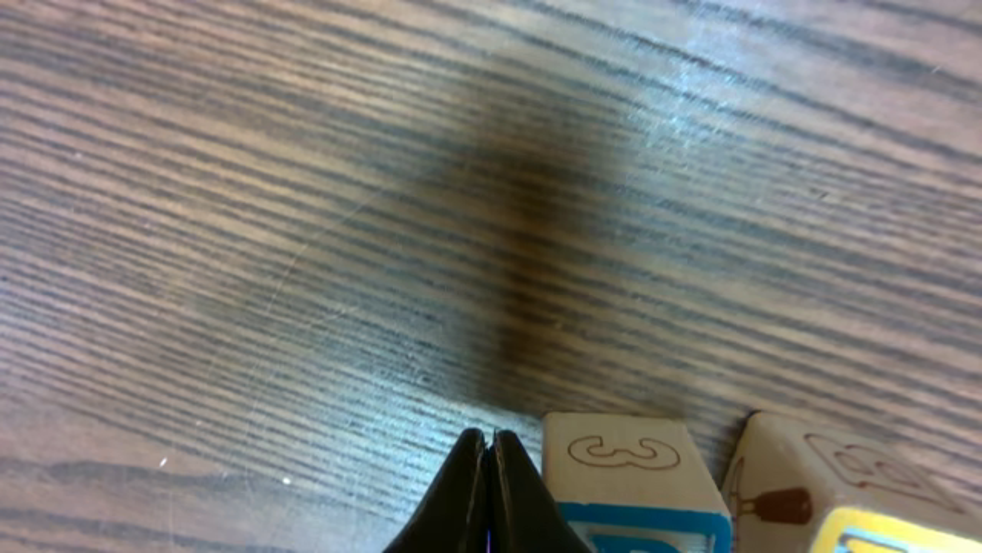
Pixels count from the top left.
Input: whats the distance gripper tips -> the block at pixel (826, 493)
Don't use digits.
Output: Two inches.
